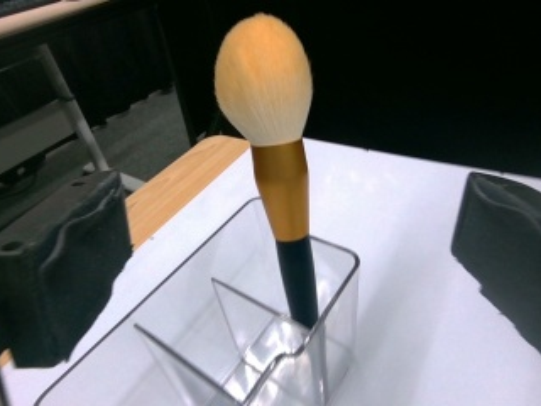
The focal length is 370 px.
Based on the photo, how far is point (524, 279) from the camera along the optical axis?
75mm

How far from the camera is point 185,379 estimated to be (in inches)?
5.43

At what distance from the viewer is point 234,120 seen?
15.6 centimetres

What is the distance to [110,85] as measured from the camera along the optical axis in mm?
2115

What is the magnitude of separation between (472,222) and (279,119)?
0.083 meters

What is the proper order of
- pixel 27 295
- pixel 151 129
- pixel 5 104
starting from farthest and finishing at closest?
pixel 151 129, pixel 5 104, pixel 27 295

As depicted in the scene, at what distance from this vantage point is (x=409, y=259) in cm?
27.5

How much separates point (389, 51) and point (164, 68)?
1.899 metres

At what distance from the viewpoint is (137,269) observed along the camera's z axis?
1.004 feet

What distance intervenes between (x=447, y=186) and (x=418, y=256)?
0.091 m

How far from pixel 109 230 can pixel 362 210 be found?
0.863ft

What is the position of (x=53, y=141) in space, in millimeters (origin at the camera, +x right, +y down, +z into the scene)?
(-916, -260, 1527)

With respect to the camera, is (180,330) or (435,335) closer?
(180,330)

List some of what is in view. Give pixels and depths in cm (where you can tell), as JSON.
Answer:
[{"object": "clear acrylic organizer", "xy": [186, 337]}, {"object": "makeup brush", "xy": [262, 80], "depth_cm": 14.0}]

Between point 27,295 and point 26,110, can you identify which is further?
point 26,110

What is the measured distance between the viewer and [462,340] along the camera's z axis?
0.727 ft

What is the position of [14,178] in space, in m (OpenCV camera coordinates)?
(-1.276, -0.122, 1.797)

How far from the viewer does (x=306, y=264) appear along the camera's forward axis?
0.176 metres
